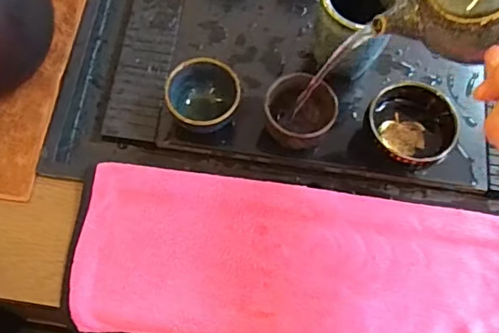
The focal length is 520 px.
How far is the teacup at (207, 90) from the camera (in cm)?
45.7
